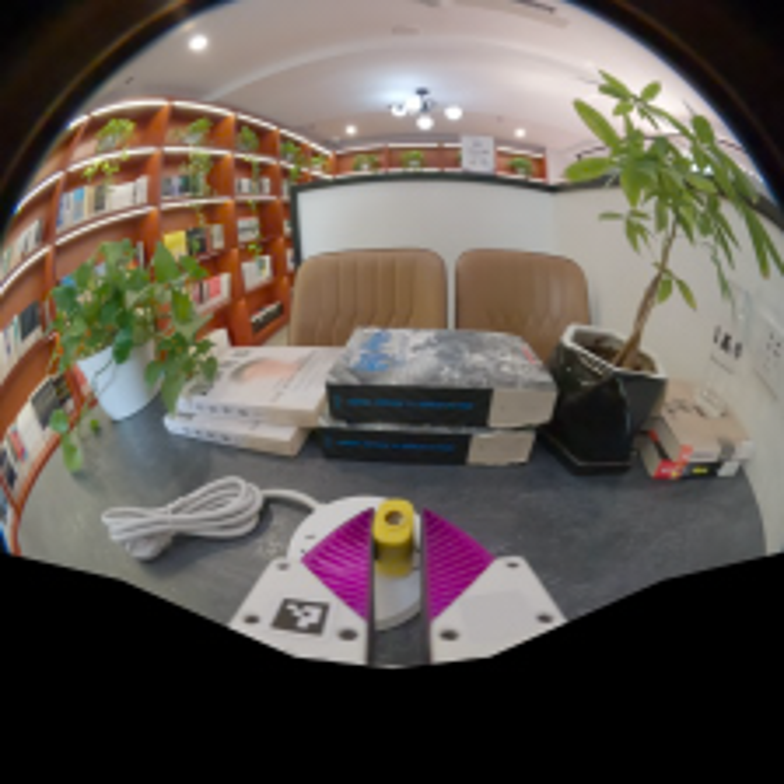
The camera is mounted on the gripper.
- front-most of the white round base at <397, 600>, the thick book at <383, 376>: The white round base
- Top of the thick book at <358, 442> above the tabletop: 42 mm
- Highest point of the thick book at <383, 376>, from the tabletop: 88 mm
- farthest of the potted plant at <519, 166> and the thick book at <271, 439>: The potted plant
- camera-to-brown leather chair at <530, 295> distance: 762 mm
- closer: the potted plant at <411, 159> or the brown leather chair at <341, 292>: The brown leather chair
